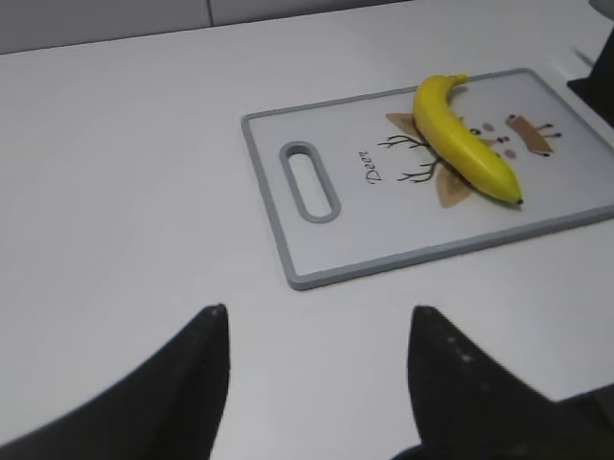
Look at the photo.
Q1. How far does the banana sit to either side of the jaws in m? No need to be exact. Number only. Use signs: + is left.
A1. -0.14

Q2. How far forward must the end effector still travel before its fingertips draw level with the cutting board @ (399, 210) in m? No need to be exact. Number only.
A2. 0.31

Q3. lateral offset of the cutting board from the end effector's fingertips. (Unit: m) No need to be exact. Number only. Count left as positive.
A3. -0.08

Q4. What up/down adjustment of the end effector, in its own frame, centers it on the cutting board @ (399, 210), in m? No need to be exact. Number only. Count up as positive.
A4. -0.08

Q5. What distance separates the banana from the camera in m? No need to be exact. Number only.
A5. 0.45

